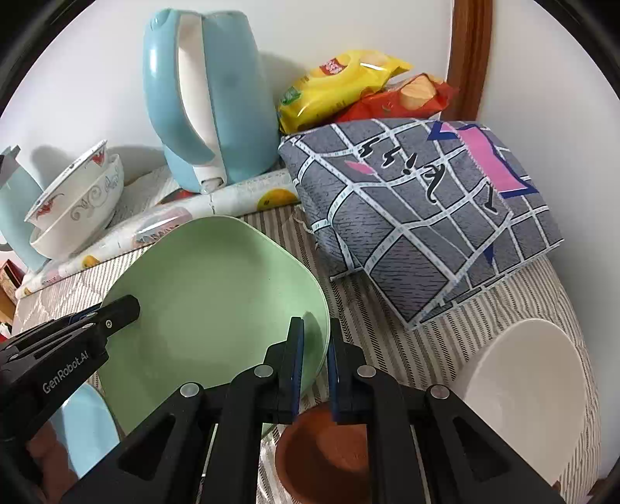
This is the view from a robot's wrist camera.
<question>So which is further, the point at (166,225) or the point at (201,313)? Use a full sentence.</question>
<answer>Between the point at (201,313) and the point at (166,225), the one that lies farther from the camera is the point at (166,225).</answer>
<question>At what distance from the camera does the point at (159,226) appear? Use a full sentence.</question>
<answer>The depth of the point at (159,226) is 20.3 cm.</answer>
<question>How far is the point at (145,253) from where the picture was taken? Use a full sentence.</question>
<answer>The point at (145,253) has a depth from the camera of 14.0 cm.</answer>
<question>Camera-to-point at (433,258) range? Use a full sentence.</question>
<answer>The depth of the point at (433,258) is 12.1 cm.</answer>
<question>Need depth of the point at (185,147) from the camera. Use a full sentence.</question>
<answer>Seen from the camera, the point at (185,147) lies at a depth of 15.8 cm.</answer>
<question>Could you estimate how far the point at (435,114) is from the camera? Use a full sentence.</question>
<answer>The point at (435,114) appears at a camera distance of 18.3 cm.</answer>
